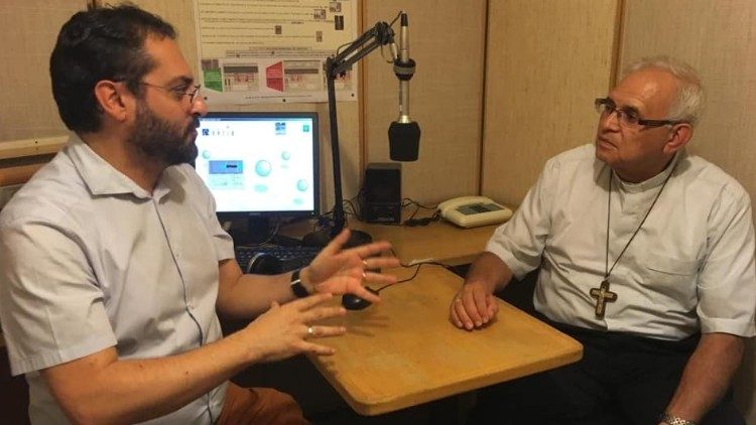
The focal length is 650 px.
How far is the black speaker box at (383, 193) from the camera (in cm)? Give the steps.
Edges: (381, 162), (381, 223)
True span across the line of sight ~ 22.8 cm
Span in the image = 223 - 162 = 61 px
Depth = focal length * true span / span in the image = 650 * 22.8 / 61 = 243.0 cm
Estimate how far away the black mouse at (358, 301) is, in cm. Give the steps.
Edges: (341, 301), (371, 303)
True span across the line of sight ~ 7.5 cm
Span in the image = sqrt((371 - 341)**2 + (303 - 301)**2) = 30 px
Depth = focal length * true span / span in the image = 650 * 7.5 / 30 = 162.5 cm
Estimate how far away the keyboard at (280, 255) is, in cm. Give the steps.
Edges: (235, 251), (318, 251)
True span across the line of sight ~ 25.6 cm
Span in the image = 318 - 235 = 83 px
Depth = focal length * true span / span in the image = 650 * 25.6 / 83 = 200.5 cm
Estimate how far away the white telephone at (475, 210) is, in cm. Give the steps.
Edges: (442, 218), (510, 208)
True span across the line of sight ~ 25.9 cm
Span in the image = sqrt((510 - 442)**2 + (218 - 208)**2) = 69 px
Depth = focal length * true span / span in the image = 650 * 25.9 / 69 = 244.0 cm
